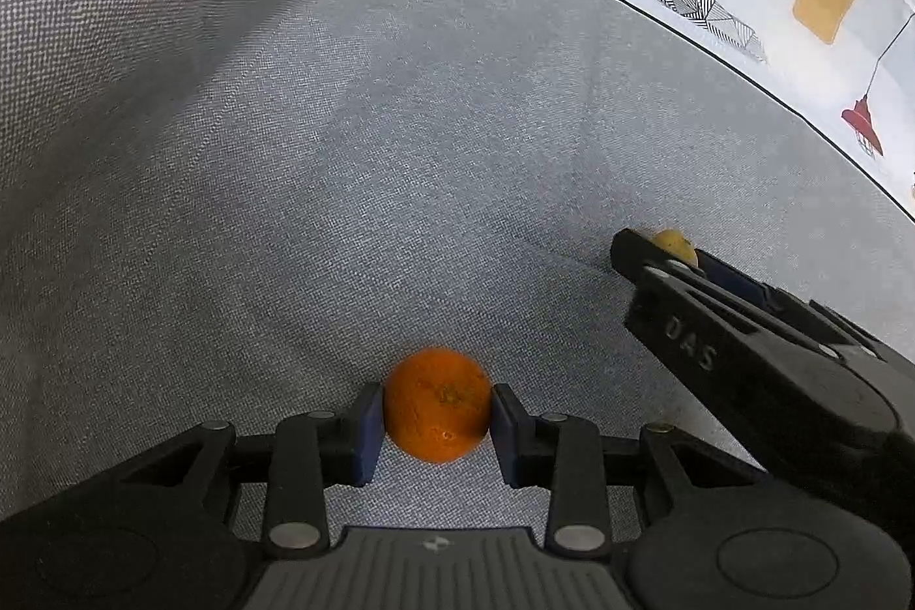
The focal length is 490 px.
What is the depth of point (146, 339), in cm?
16.4
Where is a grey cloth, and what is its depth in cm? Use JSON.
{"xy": [257, 137], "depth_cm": 19.7}
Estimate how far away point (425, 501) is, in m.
0.167
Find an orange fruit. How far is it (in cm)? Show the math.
Position in the image: (438, 390)
Opposite edges: (436, 347), (436, 463)
Apparent size = 463 - 347 = 116 px
Real size: about 3.7 cm
Depth = focal length * real size / apparent size = 490 * 3.7 / 116 = 15.6 cm
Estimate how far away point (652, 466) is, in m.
0.078
